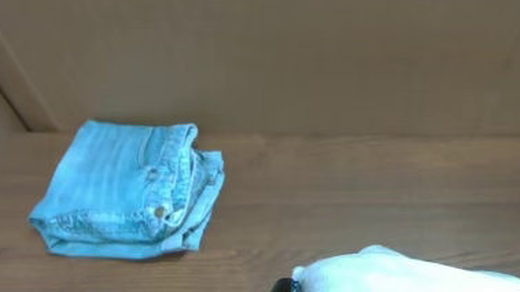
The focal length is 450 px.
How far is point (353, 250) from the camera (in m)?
0.701
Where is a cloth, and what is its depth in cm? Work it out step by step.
Position in the image: (124, 207)
Edge pixels: (49, 187), (217, 194)
Span in pixels = √((217 - 49)² + (194 - 187)²) = 168 px
True span ≈ 26.7 cm
Depth = focal length × true span / span in pixels = 450 × 26.7 / 168 = 71.5 cm
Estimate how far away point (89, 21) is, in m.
0.659
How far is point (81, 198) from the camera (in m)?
0.712
